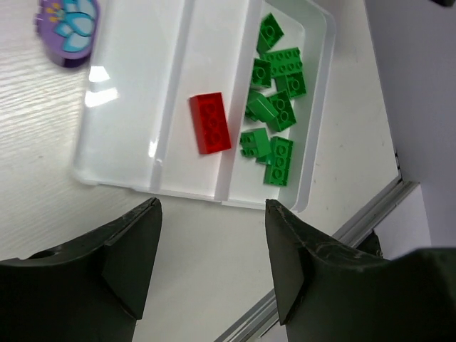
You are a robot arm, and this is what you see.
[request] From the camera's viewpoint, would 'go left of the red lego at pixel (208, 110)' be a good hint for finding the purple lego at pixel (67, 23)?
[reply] yes
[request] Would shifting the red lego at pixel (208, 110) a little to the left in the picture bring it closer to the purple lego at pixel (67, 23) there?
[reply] yes
